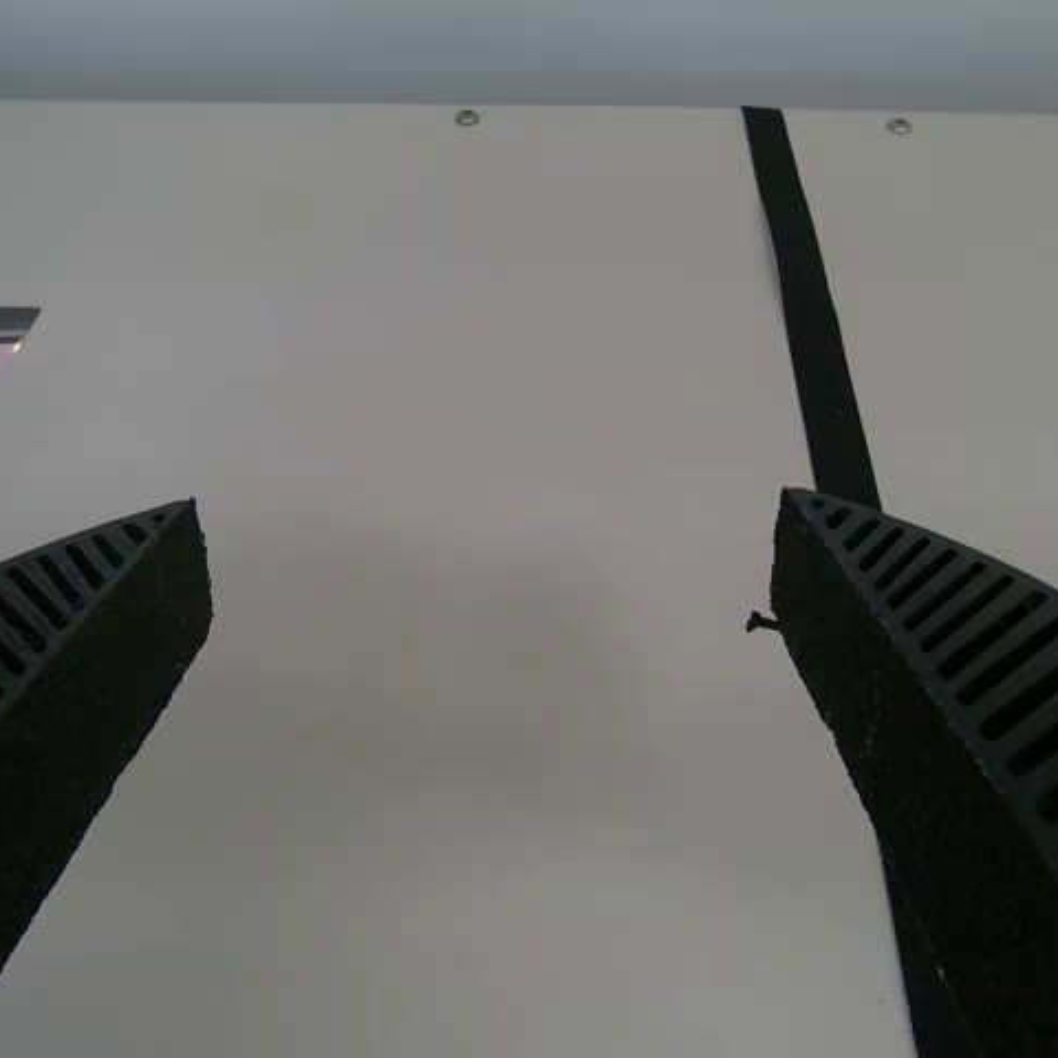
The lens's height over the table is 0.269 metres.
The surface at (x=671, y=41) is 0.019 metres above the table.
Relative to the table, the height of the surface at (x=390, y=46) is 0.015 metres.
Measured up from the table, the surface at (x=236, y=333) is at 0.000 metres.
